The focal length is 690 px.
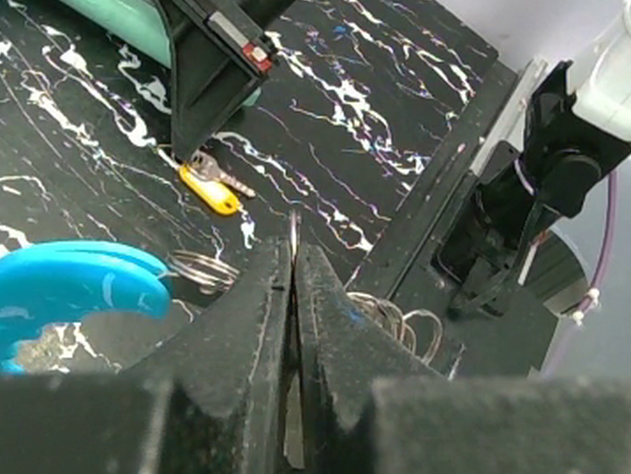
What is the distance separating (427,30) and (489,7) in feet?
0.353

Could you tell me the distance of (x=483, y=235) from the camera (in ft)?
1.890

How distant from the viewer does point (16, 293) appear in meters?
0.168

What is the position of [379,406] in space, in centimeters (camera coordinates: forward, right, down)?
(3.8, 0.3, 0.9)

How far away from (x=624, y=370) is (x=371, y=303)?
246mm

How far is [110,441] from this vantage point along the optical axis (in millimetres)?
33

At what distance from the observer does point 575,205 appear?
0.528 m

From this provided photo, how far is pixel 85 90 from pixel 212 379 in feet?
1.447

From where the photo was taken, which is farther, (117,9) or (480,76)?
(480,76)

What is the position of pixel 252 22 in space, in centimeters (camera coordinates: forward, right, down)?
(43.2, -4.0, -13.8)

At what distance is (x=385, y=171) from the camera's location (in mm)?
579

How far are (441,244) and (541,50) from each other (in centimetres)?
36.0

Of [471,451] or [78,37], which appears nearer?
[471,451]

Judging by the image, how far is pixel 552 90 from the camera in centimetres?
51.4

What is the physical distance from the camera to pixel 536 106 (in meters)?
0.527

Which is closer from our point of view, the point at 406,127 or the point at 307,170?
the point at 307,170

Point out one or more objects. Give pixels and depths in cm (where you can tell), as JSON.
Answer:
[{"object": "yellow key", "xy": [212, 187], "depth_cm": 47.8}, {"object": "keyring", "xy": [41, 296]}]

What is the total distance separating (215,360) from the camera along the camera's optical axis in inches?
3.32
